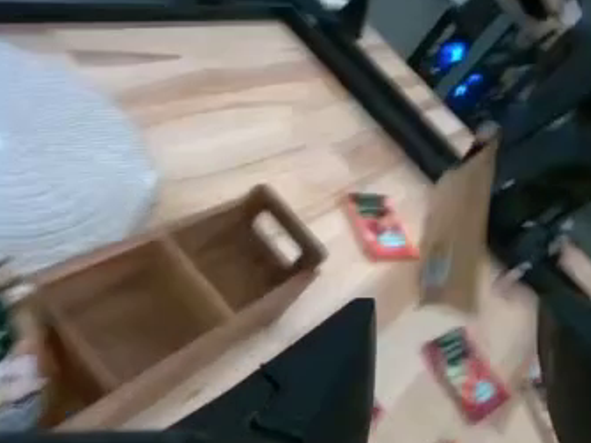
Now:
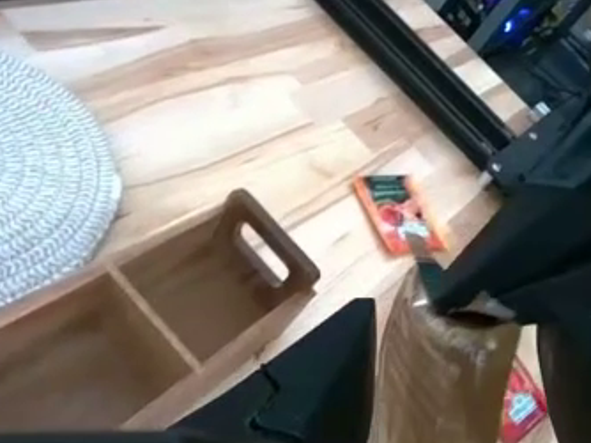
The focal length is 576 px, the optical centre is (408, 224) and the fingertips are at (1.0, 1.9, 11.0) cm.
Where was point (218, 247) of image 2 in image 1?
[238, 234]
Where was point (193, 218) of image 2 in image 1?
[224, 204]
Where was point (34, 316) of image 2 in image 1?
[105, 265]
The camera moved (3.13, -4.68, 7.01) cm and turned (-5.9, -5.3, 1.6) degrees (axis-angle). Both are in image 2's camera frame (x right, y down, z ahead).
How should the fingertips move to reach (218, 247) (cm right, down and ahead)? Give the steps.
In image 1: (238, 234)
Lens distortion: small
Corrected for the turn = (238, 234) rotated by (5.9, 5.3, -1.6) degrees = (294, 179)
Shift in x = 294 - 218 = 76 px
Pixels from centre = 294 - 408 = -114 px
Depth = (focal length * move right - pixels from centre * move ahead) / shift = (576 * 3.13 - (-114) * 7.01) / 76 = (1802.88 - (-799.14)) / 76 = 2602.02 / 76 = 34.2 cm
Right of the camera = (x - centre x) * depth / focal length = (218 - 408) * 34.2 / 576 = -11.3 cm
Down from the camera = (y - centre y) * depth / focal length = (247 - 224) * 34.2 / 576 = 1.4 cm
From the fingertips = (right, down, depth) - fingertips = (-11.3, 1.4, 34.2) - (1.0, 1.9, 11.0) = (-12.3, -0.5, 23.2) cm
Between the fingers? no
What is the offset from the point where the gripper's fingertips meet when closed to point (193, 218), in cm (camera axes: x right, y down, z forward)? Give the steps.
In image 1: (224, 204)
Lens distortion: small
Corrected for the turn = (224, 204) rotated by (5.9, 5.3, -1.6) degrees = (279, 150)
Shift in x = 279 - 193 = 86 px
Pixels from centre = 279 - 408 = -129 px
Depth = (focal length * move right - pixels from centre * move ahead) / shift = (576 * 3.13 - (-129) * 7.01) / 86 = (1802.88 - (-904.29)) / 86 = 2707.17 / 86 = 31.5 cm
Right of the camera = (x - centre x) * depth / focal length = (193 - 408) * 31.5 / 576 = -11.8 cm
Down from the camera = (y - centre y) * depth / focal length = (218 - 224) * 31.5 / 576 = -0.3 cm
From the fingertips = (right, down, depth) - fingertips = (-11.8, -0.3, 31.5) - (1.0, 1.9, 11.0) = (-12.8, -2.2, 20.5) cm
Between the fingers? no
